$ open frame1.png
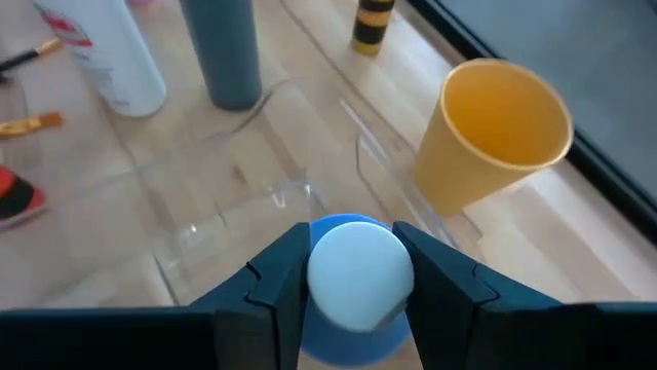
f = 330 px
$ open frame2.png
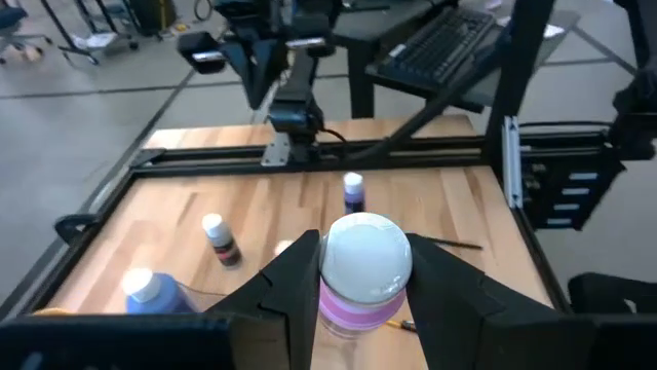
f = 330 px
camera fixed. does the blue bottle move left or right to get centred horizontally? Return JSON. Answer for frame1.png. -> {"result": "right"}
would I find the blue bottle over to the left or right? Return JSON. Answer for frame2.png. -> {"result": "left"}
